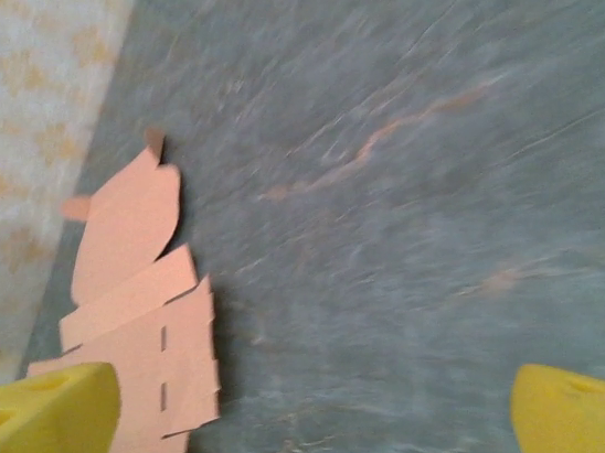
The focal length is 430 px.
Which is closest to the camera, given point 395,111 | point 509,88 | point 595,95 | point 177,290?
point 595,95

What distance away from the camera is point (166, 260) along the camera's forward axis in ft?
1.227

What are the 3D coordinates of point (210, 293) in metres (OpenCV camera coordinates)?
(-0.065, 0.048, 0.309)

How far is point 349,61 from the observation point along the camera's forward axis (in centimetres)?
29.4

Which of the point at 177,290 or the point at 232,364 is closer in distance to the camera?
the point at 232,364

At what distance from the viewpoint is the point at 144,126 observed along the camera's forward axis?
481mm

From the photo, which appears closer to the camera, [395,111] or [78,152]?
[395,111]

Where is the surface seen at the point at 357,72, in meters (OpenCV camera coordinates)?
(0.037, -0.104, 0.287)

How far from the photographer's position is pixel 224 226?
1.114 feet

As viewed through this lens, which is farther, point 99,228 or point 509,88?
point 99,228

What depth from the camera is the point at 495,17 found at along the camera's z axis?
22.8 cm

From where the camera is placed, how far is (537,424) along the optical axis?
8.4cm

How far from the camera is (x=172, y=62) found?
475 mm

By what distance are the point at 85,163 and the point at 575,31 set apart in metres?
0.558

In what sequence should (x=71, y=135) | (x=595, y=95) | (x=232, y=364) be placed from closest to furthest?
(x=595, y=95)
(x=232, y=364)
(x=71, y=135)

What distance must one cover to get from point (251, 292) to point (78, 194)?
0.373 meters

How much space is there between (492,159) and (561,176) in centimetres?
3.3

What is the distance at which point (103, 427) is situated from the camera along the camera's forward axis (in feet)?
0.296

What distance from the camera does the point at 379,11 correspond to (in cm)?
28.6

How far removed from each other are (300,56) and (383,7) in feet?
0.240

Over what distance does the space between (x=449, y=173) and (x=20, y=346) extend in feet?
1.952

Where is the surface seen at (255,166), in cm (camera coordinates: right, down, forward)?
(-3.6, -4.6, 33.3)

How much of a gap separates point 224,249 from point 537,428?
0.889 feet
